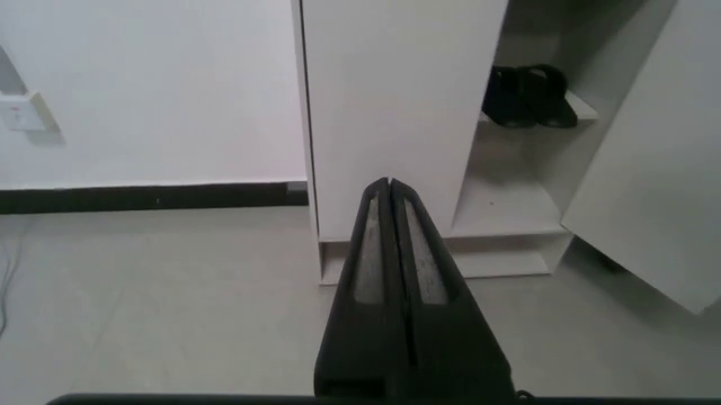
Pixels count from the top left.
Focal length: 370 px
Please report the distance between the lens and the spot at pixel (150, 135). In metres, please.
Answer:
approx. 0.777 m
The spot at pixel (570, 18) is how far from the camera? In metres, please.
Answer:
approx. 0.672 m
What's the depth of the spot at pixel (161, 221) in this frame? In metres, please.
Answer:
approx. 0.871 m
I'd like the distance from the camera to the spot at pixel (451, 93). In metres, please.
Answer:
approx. 0.486 m
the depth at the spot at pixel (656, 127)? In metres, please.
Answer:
approx. 0.510 m
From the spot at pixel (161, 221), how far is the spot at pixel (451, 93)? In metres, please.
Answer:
approx. 0.726 m
